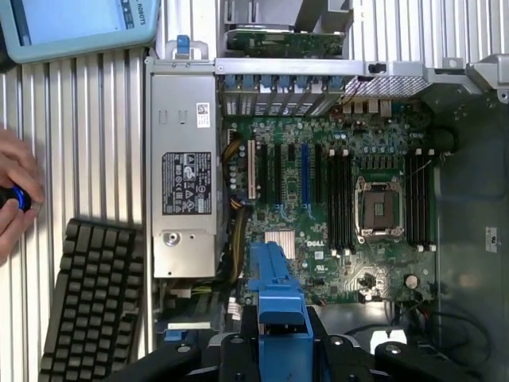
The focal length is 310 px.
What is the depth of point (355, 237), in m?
0.483
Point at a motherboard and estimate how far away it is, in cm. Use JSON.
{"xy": [336, 186], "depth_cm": 48.0}
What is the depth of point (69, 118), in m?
0.479
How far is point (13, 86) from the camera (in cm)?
47.8
